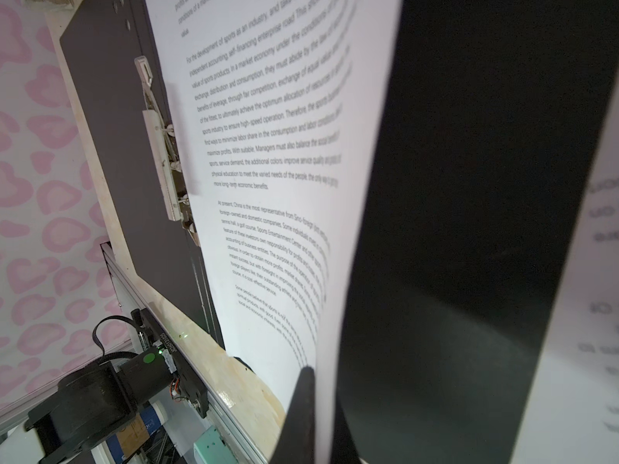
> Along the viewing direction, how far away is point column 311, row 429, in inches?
It's about 2.6 in away.
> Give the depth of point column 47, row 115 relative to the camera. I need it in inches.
Roughly 17.5 in from the viewpoint.
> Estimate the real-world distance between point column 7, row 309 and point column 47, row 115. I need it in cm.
My estimate is 35.0 cm.
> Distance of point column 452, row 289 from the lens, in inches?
It's roughly 3.8 in from the lens.
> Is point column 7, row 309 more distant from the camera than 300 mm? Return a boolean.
True
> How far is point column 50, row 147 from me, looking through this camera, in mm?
Somewhere near 462 mm.
